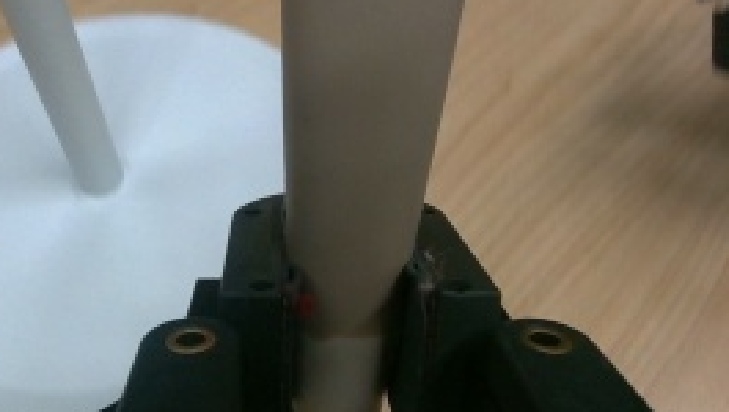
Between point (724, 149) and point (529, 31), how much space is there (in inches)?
4.18

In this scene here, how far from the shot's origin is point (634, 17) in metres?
0.341

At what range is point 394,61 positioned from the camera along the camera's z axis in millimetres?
62

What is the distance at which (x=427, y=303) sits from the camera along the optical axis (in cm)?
7.9

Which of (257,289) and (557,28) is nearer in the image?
(257,289)

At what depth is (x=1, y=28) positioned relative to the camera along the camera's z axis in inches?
11.87

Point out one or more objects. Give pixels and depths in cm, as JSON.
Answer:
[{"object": "beige utensil handle", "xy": [364, 105], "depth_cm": 6.5}]

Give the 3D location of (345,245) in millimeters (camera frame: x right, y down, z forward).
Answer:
(-3, 5, 76)

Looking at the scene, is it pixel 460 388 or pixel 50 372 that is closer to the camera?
pixel 460 388

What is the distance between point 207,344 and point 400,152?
3.2 centimetres

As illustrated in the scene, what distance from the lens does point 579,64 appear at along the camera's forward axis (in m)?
0.317

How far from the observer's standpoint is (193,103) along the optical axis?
0.876 ft

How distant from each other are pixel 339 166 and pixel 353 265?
0.015 metres

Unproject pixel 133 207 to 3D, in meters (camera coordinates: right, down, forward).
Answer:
(-0.094, 0.000, 0.232)

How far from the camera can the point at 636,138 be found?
0.291 m

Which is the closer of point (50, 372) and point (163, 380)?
point (163, 380)

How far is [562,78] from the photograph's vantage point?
12.21 inches
